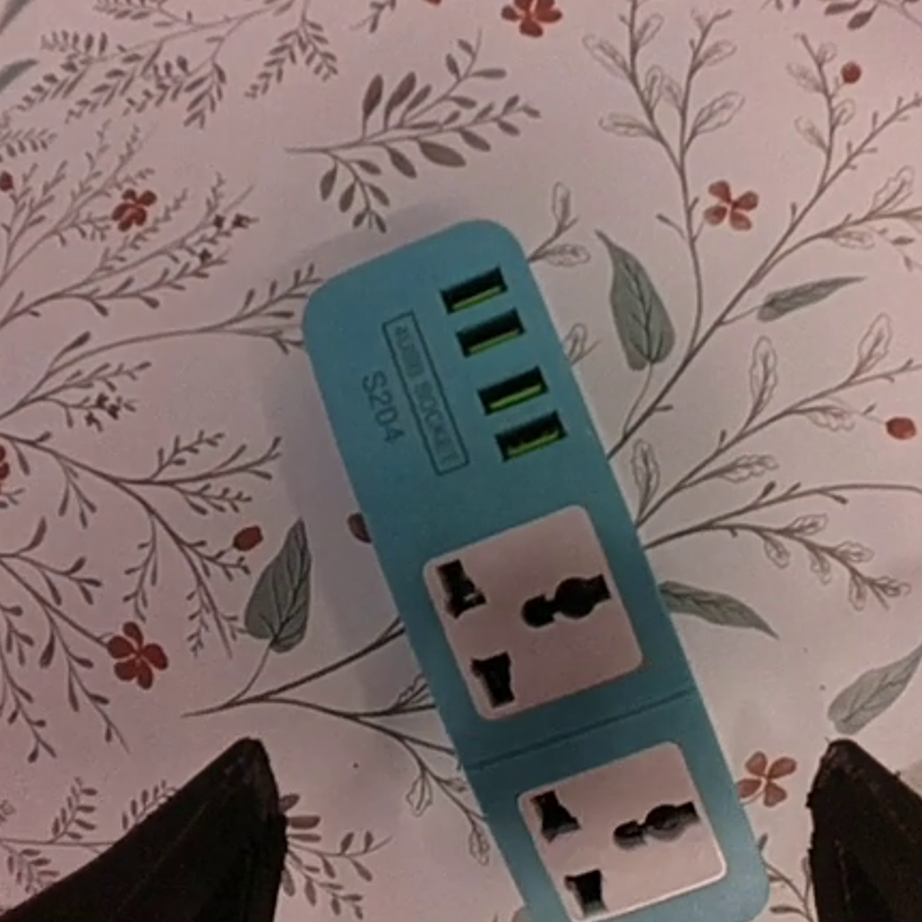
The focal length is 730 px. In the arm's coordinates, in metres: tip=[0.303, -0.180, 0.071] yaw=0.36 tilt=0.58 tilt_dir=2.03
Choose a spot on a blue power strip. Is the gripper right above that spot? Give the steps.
Blue power strip: at (517, 573)
Where the gripper would land: (557, 718)
Offset right in the image ≈ -0.008 m
Offset up in the image ≈ 0.028 m
Image right, in the arm's axes = (cos(yaw), sin(yaw)) = (cos(0.36), sin(0.36)) = (0.936, 0.352)
Image up, in the arm's axes = (-sin(yaw), cos(yaw)) = (-0.352, 0.936)
Move = offset right * image right + offset up * image up = -0.008 * (0.936, 0.352) + 0.028 * (-0.352, 0.936) = (-0.017, 0.023) m
Goal = tip + move = (0.303, -0.180) + (-0.017, 0.023) = (0.286, -0.157) m
Distance to move = sqrt((-0.017)^2 + 0.023^2) = 0.029 m
Lined up (within 0.02 m)? 0.029 >= 0.02, so no
